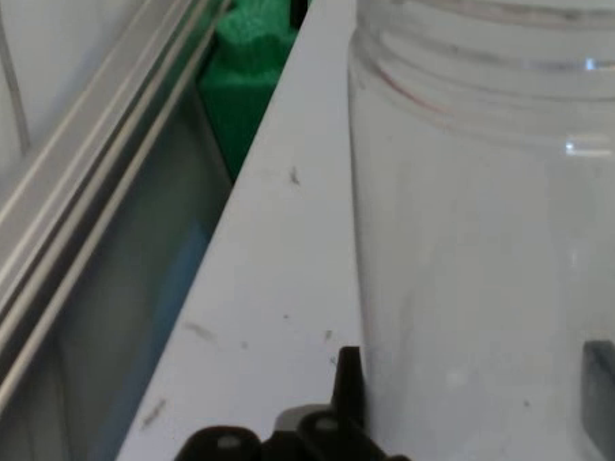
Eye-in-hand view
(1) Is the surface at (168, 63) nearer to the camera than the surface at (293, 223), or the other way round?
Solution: The surface at (293, 223).
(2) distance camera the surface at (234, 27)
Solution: 80.7 cm.
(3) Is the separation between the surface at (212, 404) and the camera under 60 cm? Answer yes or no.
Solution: Yes.
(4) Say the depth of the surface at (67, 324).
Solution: 73.1 cm.
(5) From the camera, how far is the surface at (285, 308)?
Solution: 47.0 cm.
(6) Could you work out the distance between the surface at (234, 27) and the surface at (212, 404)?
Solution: 47.3 cm.
